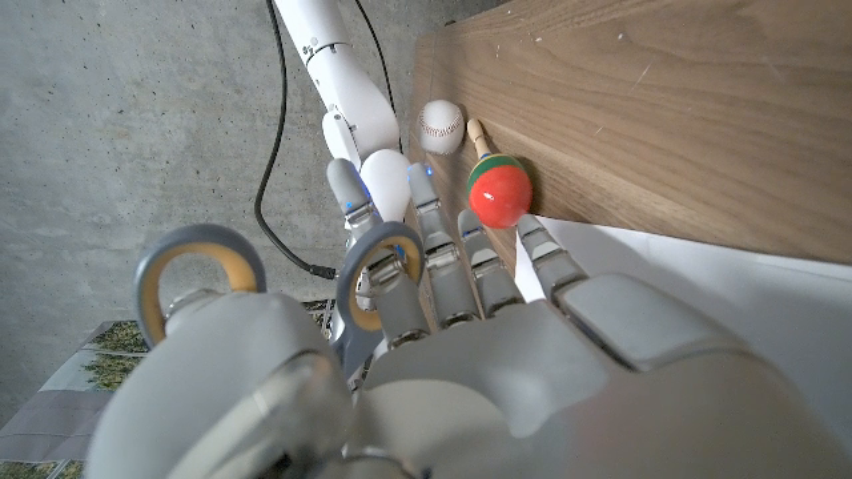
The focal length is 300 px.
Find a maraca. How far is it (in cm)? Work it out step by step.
Location: (498, 180)
Endpoints: (470, 173), (525, 173)
Apparent span = 525 − 470 = 55 px
Real span ≈ 4.6 cm
Distance from the camera = focal length × real span ÷ apparent span = 300 × 4.6 ÷ 55 = 25.1 cm
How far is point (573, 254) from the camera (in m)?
0.22
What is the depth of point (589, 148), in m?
0.20
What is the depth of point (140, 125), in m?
0.73
